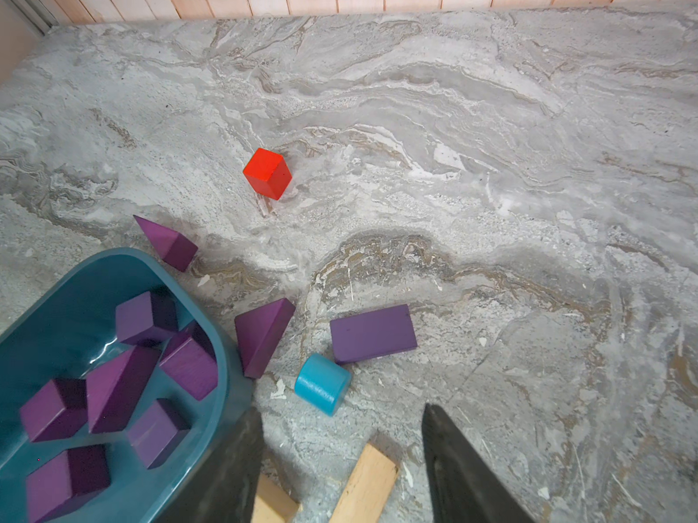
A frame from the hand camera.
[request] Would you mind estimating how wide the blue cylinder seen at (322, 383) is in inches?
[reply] Approximately 1.3 in.
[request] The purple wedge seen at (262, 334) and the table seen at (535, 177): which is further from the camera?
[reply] The table.
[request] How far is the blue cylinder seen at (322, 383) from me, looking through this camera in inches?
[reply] Approximately 7.7 in.
